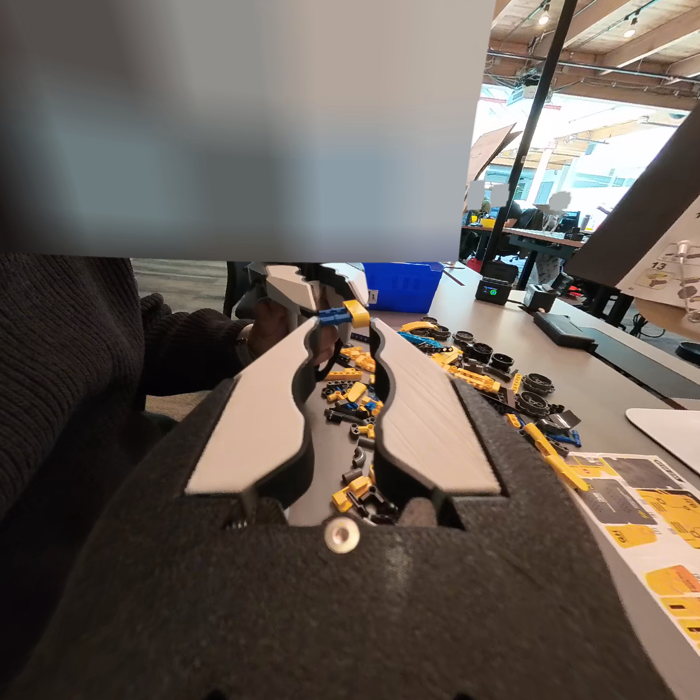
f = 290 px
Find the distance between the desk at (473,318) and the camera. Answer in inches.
It's 24.9 in away.
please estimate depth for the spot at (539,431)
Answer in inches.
That's 12.0 in.
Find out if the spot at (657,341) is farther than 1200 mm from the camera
yes
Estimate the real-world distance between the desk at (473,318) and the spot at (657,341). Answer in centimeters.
About 307.2 cm.
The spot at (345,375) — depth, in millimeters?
That's 376 mm.
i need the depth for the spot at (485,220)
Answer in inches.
About 161.1 in from the camera.
